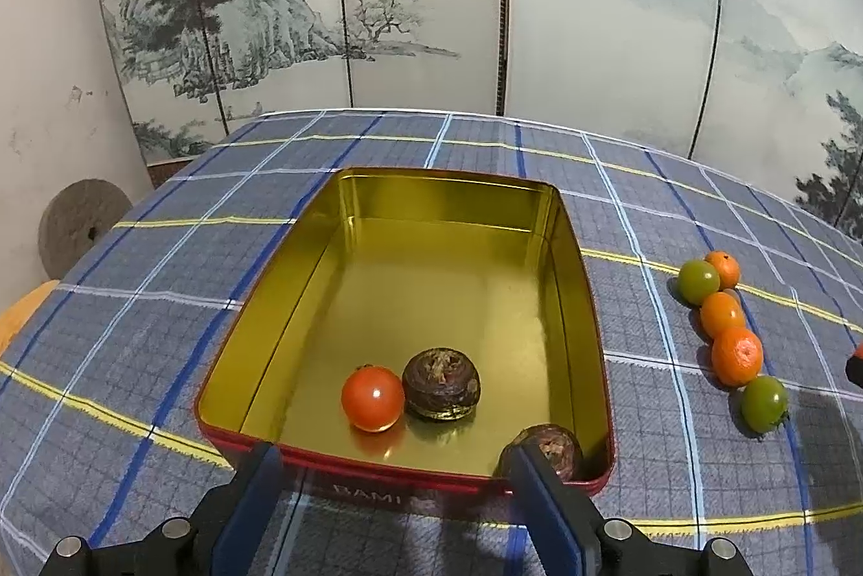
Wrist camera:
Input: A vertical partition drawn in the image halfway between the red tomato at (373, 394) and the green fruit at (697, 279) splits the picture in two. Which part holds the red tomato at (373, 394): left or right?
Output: Left.
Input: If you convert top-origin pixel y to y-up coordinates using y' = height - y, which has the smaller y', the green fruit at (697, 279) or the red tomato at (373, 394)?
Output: The red tomato.
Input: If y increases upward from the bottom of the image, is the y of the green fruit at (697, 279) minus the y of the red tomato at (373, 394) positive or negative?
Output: Positive.
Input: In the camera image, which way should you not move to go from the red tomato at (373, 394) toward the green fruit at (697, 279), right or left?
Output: Left.
